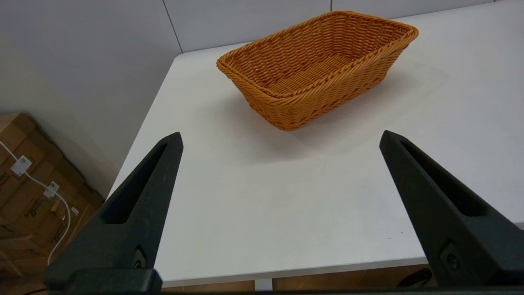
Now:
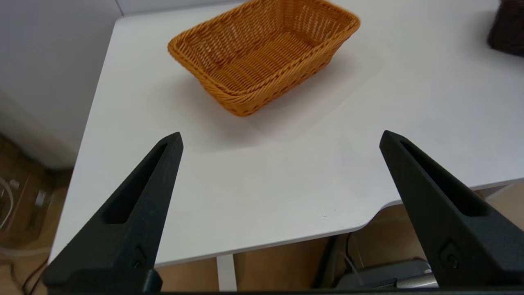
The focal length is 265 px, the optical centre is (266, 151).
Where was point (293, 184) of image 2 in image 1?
[345, 201]
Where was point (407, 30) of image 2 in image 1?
[474, 46]
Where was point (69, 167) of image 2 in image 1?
hidden
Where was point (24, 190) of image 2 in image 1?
[82, 217]
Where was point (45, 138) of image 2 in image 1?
[105, 169]
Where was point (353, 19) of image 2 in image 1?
[409, 29]
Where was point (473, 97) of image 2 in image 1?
out of view
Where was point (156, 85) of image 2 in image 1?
[204, 104]
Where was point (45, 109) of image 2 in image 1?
[109, 140]
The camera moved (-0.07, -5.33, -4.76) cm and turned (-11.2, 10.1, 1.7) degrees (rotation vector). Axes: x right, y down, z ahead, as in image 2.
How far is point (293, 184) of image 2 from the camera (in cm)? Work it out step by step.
In image 1: (345, 201)
Lens distortion: small
Corrected for the turn = (345, 201) rotated by (11.2, -10.1, -1.7) degrees = (296, 146)
Disparity in y = 146 - 184 = -38 px
Pixels from centre = 146 - 151 = -5 px
Depth = (focal length × move down - pixels from centre × move ahead) / disparity = (265 × (-5.33) - (-5) × (-4.76)) / (-38) = (-1412.45 - 23.8) / (-38) = -1436.25 / (-38) = 37.8 cm
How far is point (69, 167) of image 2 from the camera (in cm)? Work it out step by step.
In image 1: hidden, so can't triangulate
Estimated depth ≈ 114.1 cm
